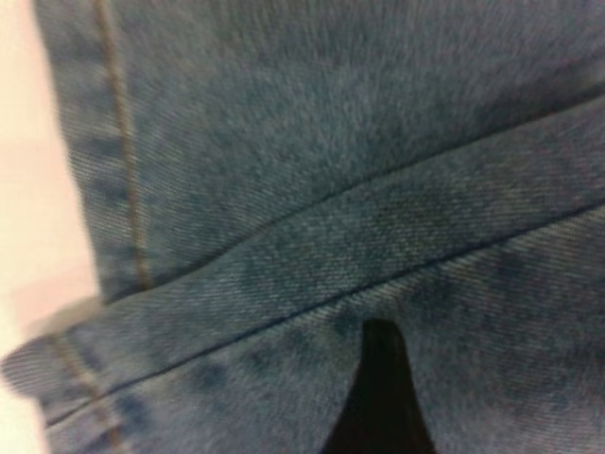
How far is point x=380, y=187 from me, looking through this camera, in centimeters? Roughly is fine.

Looks like 14 cm.

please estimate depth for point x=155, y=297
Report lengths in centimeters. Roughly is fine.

I'd estimate 14 cm.

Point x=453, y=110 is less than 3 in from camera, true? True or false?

false

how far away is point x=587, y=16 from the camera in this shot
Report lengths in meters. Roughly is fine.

Somewhere near 0.13 m.

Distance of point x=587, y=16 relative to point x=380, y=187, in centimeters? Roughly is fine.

Around 6 cm.

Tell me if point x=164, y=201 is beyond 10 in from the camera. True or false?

false

